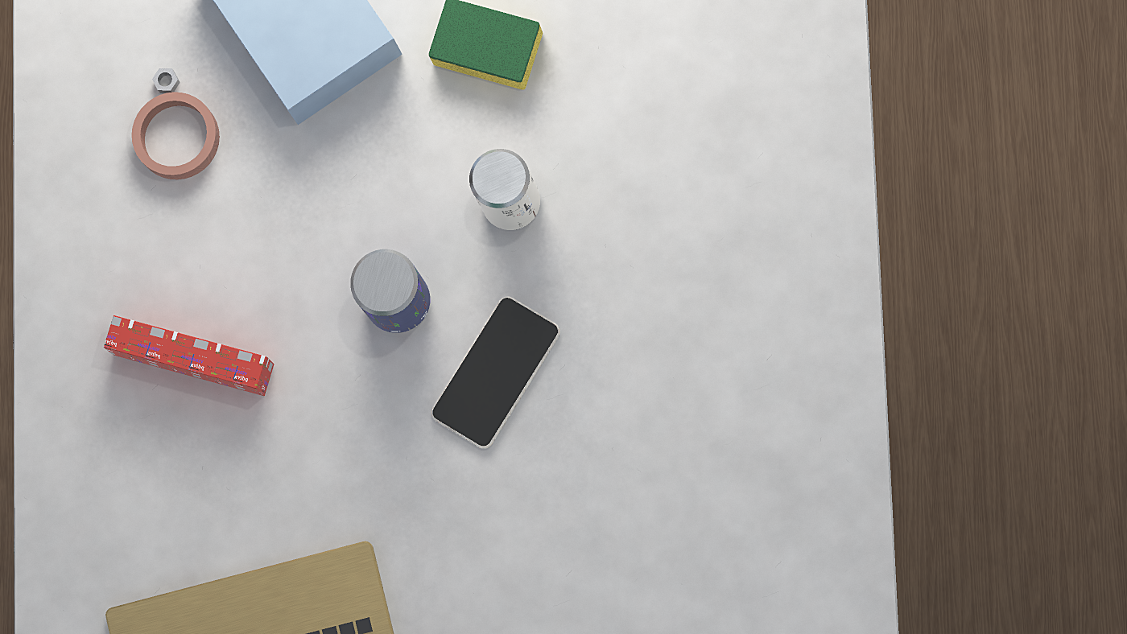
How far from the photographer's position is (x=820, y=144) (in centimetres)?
387.4

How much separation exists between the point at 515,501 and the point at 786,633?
330 mm

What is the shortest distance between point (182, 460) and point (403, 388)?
259mm

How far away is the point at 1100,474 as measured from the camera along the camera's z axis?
463.0 centimetres

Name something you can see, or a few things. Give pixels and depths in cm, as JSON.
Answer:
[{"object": "nut", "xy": [161, 75], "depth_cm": 395.3}, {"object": "phone", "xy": [495, 372], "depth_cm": 385.2}]

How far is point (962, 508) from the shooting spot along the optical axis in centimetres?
463.9

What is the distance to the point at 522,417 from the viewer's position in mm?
3848

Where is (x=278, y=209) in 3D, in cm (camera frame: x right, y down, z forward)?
(-32.0, -12.1, 391.9)

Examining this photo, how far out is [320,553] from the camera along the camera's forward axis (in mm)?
3831

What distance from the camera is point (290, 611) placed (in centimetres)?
382.1

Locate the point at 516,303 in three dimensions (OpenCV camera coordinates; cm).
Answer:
(-5.2, -1.5, 386.5)

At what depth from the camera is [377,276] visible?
3781 mm

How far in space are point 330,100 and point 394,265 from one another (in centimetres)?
25.3

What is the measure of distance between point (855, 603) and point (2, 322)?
153.4cm

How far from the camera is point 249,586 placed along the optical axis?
383.0 cm
